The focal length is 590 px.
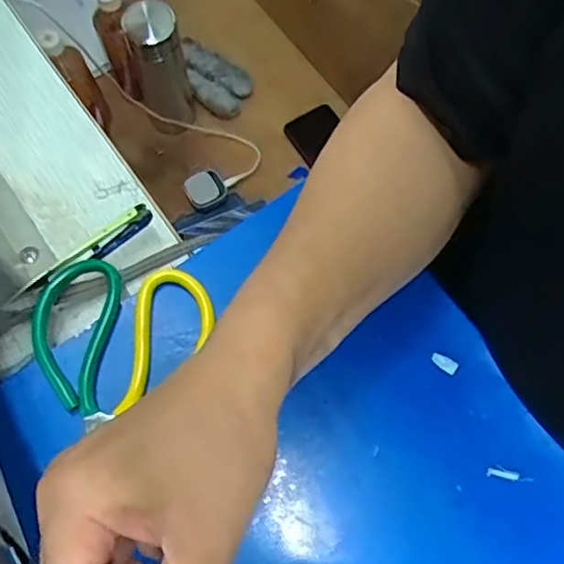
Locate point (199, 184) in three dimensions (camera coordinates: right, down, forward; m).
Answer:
(-0.124, -0.145, 0.900)

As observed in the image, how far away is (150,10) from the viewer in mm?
755

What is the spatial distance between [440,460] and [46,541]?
26.6 centimetres

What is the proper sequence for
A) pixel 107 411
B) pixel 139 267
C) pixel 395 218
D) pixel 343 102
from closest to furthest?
1. pixel 395 218
2. pixel 107 411
3. pixel 139 267
4. pixel 343 102

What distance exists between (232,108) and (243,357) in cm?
78.9

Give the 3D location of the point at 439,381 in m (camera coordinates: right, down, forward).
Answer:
(0.108, 0.069, 0.403)

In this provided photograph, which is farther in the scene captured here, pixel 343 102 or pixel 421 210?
pixel 343 102

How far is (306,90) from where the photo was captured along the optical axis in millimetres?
959

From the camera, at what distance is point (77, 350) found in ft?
1.28

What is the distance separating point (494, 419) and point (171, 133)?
80.0cm

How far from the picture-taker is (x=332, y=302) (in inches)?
10.94

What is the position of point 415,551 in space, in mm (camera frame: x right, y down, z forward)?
(86, 175, 375)

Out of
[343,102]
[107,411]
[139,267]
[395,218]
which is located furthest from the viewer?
[343,102]

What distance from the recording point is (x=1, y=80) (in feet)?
1.66

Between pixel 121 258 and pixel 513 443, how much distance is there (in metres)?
0.30

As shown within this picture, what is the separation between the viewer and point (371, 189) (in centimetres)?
30.1

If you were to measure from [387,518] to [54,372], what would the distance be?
0.23 metres

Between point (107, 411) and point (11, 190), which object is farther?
point (11, 190)

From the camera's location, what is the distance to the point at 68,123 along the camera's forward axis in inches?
18.89

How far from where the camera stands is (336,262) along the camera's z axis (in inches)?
11.01

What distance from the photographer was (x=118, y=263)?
16.95 inches

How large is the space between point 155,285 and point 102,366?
0.06m

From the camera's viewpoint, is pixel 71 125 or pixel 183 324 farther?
pixel 71 125
